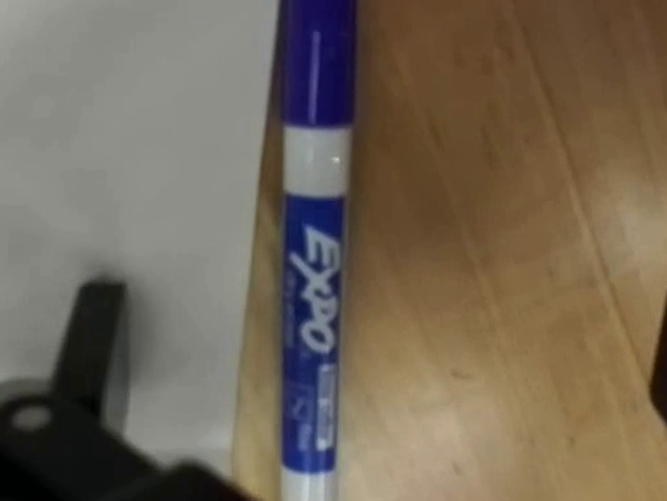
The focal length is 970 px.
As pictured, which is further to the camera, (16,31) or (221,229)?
(221,229)

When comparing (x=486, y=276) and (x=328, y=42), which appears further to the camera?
(x=486, y=276)

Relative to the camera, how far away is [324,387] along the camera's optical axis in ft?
0.55

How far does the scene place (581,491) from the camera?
21.0 centimetres

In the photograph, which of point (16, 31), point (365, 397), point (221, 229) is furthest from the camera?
point (365, 397)

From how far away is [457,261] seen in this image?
18.3 cm

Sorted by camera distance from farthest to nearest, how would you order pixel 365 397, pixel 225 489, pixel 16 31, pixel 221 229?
1. pixel 365 397
2. pixel 221 229
3. pixel 16 31
4. pixel 225 489

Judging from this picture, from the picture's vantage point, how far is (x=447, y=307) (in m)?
0.18

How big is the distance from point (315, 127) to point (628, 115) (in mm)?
69

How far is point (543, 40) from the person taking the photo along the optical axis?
0.586 feet

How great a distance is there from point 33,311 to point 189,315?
0.03m

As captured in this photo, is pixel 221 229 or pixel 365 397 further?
pixel 365 397

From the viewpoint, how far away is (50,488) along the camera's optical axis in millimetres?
99

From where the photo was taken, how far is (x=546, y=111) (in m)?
0.18

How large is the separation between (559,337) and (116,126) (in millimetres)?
98

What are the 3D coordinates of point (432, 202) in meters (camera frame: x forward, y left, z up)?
(0.178, -0.018, 0.009)

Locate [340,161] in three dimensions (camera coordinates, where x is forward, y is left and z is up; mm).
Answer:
(156, -1, 14)

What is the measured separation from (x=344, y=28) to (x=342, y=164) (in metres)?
0.02

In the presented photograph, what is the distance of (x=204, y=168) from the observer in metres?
0.16

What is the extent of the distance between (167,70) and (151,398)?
5.6 centimetres

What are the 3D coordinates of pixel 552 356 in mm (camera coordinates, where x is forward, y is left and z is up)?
(198, -42, -21)

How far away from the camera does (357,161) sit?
0.17m
